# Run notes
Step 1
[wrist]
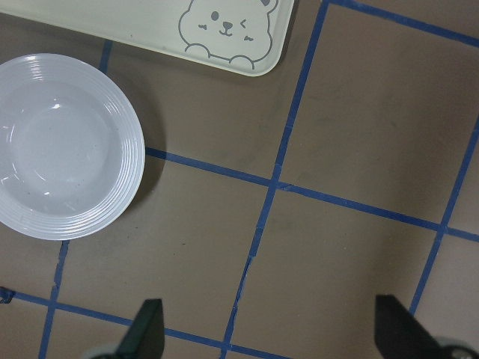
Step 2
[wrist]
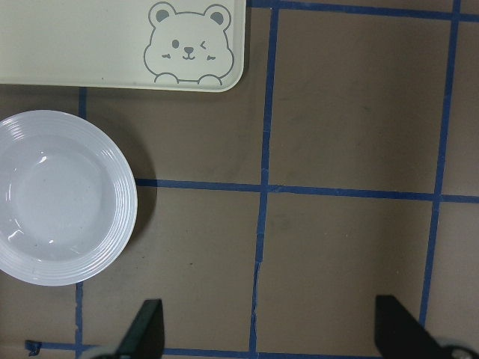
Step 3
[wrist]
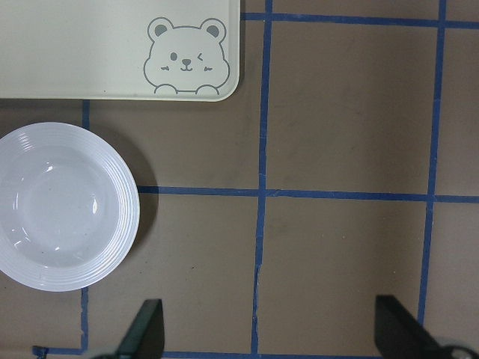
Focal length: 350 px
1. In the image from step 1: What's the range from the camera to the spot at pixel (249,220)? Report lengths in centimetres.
Around 46.2 cm.
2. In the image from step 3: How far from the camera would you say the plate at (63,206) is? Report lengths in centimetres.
Looks like 47.8 cm.
